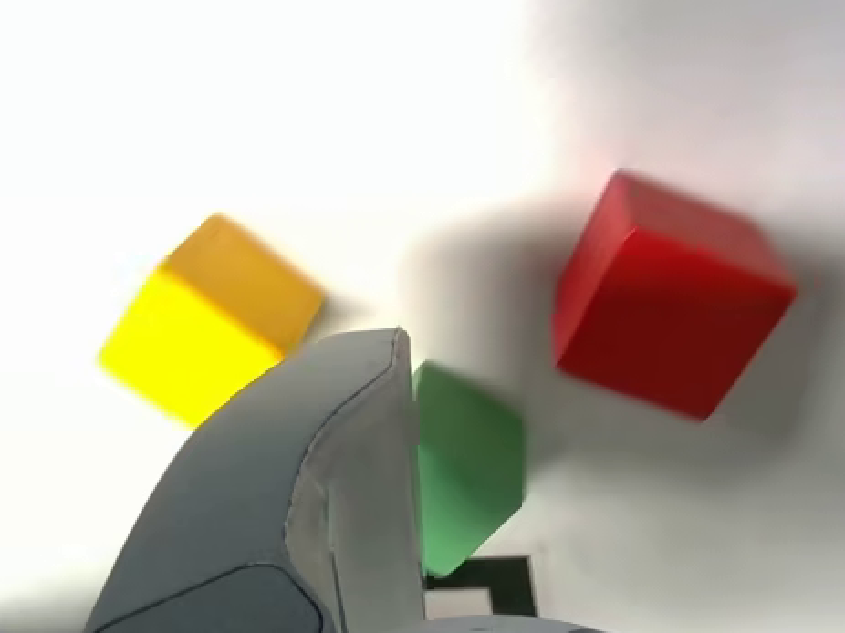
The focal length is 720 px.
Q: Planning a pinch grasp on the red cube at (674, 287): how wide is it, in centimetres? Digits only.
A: 5.1
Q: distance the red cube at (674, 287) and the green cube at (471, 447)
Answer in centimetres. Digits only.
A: 7.3
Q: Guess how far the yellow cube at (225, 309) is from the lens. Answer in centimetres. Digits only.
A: 18.0
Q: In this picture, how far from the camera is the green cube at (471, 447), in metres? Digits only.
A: 0.204
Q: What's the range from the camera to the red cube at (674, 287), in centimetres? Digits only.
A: 15.7
